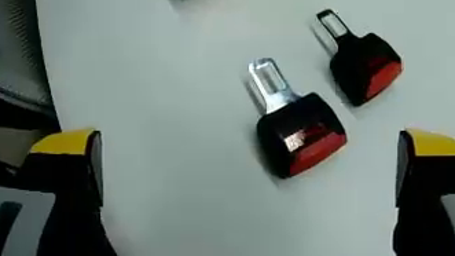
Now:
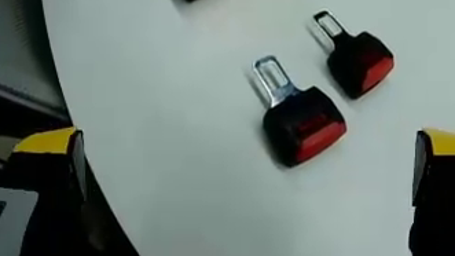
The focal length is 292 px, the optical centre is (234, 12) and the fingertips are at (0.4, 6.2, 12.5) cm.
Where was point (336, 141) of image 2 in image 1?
[334, 152]
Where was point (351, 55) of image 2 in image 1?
[355, 58]
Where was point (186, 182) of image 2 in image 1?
[176, 190]
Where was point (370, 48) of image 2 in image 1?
[376, 51]
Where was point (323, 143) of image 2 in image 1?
[321, 154]
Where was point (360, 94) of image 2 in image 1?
[364, 101]
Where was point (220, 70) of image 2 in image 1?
[216, 71]
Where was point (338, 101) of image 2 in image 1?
[339, 108]
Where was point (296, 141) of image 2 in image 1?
[292, 151]
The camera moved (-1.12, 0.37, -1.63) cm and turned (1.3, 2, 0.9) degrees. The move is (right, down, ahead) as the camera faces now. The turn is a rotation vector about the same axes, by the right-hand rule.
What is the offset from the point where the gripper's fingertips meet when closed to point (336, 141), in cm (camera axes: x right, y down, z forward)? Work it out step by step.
In image 1: (334, 152)
Lens distortion: too large to triangulate
Depth by eye ≈ 20.2 cm
Right of the camera ≈ 7.9 cm
Down from the camera ≈ 10.0 cm
Offset = (right, down, depth) - fingertips = (7.9, 10.0, 20.2) - (0.4, 6.2, 12.5) = (7.5, 3.8, 7.7) cm
Between the fingers? no
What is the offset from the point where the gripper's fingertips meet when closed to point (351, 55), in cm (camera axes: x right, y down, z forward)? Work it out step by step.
In image 1: (355, 58)
Lens distortion: too large to triangulate
Depth by eye ≈ 23.8 cm
Right of the camera ≈ 10.2 cm
Down from the camera ≈ 3.8 cm
Offset = (right, down, depth) - fingertips = (10.2, 3.8, 23.8) - (0.4, 6.2, 12.5) = (9.8, -2.4, 11.3) cm
Between the fingers? no
